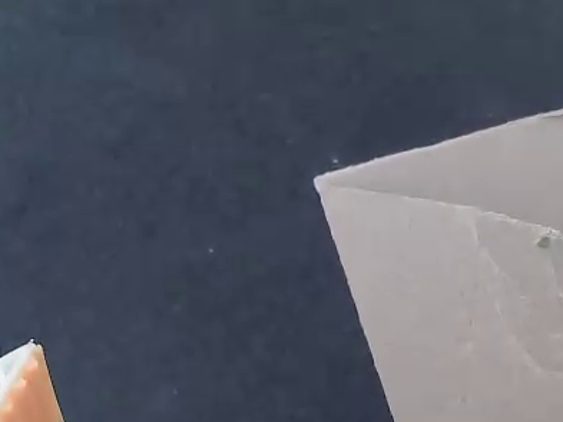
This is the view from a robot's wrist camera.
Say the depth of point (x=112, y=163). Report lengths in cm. 36.7 cm
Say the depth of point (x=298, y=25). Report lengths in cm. 42.5 cm
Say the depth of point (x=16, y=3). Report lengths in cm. 43.8 cm
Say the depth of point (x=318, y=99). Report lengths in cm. 39.3 cm
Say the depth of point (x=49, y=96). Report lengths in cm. 39.2 cm
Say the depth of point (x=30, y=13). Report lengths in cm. 43.1 cm
